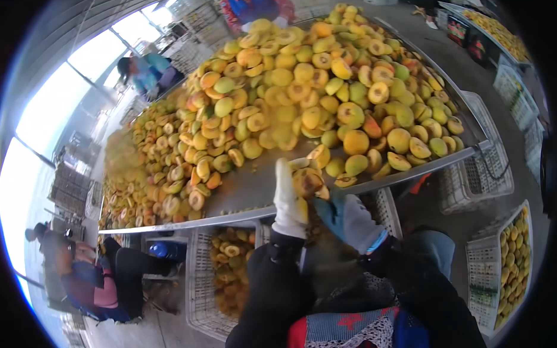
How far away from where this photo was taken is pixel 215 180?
56.7 cm

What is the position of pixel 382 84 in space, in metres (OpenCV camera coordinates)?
(0.263, -0.225, 0.366)

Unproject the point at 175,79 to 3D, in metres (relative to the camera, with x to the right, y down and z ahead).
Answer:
(-0.966, -0.888, 1.346)

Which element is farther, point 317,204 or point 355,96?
point 355,96

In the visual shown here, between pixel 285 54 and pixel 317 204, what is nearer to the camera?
pixel 317 204

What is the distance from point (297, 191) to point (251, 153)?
0.282m

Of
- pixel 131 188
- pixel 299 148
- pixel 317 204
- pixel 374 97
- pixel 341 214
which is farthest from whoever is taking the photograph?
pixel 131 188

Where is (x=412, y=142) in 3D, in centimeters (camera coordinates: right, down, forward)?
(31.7, -7.3, 34.0)

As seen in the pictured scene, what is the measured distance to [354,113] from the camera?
0.390m

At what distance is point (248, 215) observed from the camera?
1.425 ft

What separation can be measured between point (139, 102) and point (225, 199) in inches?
75.62

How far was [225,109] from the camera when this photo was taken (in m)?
0.500

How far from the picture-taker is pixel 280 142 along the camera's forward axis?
0.521 metres

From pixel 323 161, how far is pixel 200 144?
402 mm

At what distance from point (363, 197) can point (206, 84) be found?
758 millimetres

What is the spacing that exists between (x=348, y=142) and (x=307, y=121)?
12.3 cm

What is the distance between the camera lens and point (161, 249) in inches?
30.41

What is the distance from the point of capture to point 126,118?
145.4 cm

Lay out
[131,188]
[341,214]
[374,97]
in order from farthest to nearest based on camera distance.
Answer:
[131,188] > [374,97] > [341,214]

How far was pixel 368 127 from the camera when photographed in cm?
39.7

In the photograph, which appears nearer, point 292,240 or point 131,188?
point 292,240

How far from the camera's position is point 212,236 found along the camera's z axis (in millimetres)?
818

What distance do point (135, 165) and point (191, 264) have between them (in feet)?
1.878
